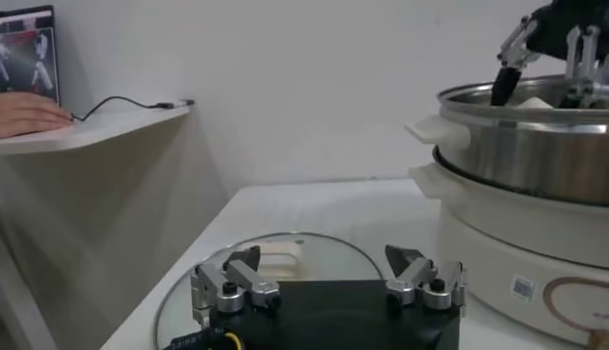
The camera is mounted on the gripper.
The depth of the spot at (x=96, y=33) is 71.1 centimetres.
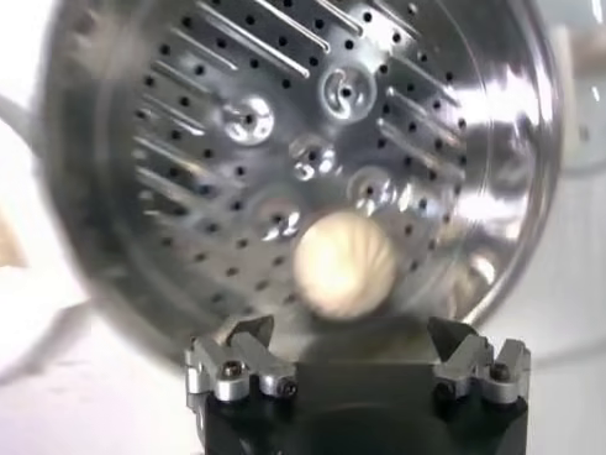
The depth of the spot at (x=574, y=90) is 47.9 centimetres.
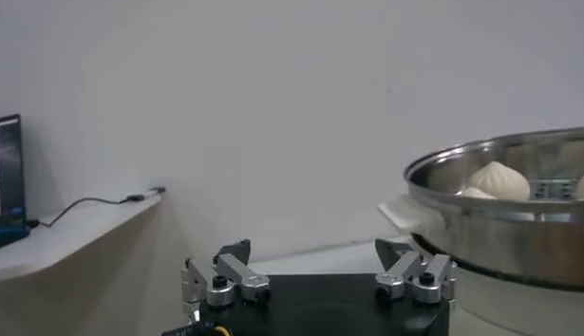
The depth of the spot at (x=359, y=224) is 71.6 centimetres.
